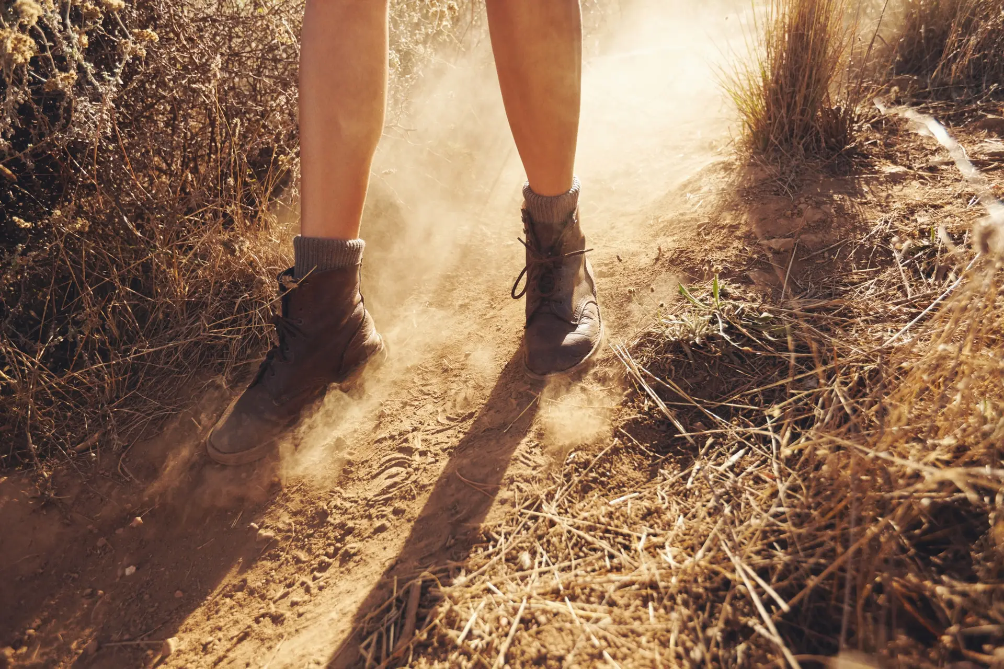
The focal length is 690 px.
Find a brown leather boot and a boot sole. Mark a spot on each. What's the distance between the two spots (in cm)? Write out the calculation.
Brown leather boot: at (300, 363), depth ≈ 73.3 cm
Boot sole: at (274, 443), depth ≈ 76.5 cm
Offset across the image ≈ 9.8 cm
Depth offset = 76.5 − 73.3 = 3.2 cm
Straight-line distance = √(offset across the image² + depth offset²) = √(9.8² + 3.2²) = 10.3 cm
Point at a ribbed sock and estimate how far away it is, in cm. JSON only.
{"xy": [324, 254], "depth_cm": 69.6}
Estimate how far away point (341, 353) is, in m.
0.754
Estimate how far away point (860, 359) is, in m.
0.626
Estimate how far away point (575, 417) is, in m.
0.710
